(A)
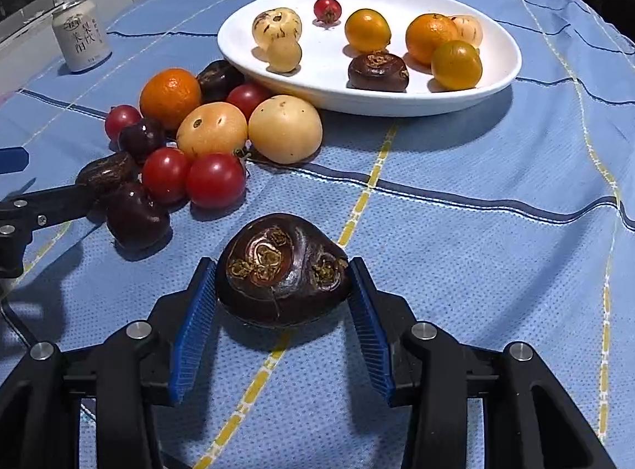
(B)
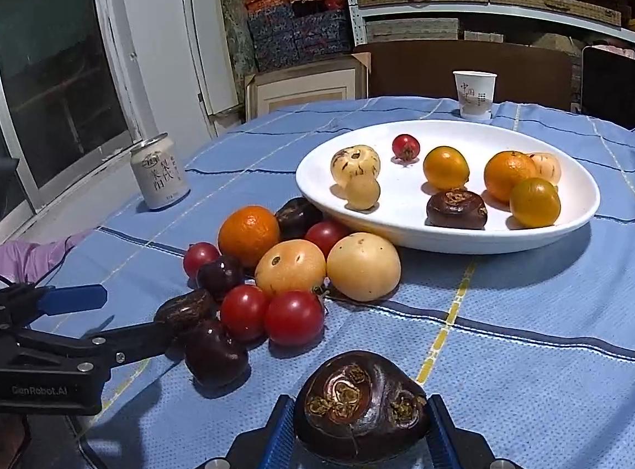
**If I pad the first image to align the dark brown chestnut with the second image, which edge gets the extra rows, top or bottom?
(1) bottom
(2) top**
(2) top

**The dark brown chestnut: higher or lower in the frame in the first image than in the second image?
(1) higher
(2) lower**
(1) higher

